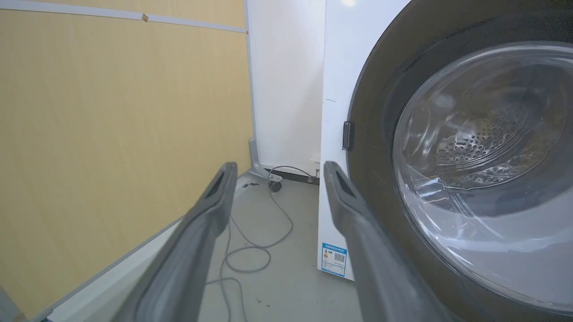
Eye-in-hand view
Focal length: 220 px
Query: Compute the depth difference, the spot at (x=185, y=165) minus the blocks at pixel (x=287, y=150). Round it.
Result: Blocks not found.
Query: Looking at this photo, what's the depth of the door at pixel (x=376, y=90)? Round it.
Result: 16 inches.
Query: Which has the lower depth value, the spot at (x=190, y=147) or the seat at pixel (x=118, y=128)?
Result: Can't see any seat.
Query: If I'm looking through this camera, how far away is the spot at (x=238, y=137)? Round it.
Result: 44 inches.
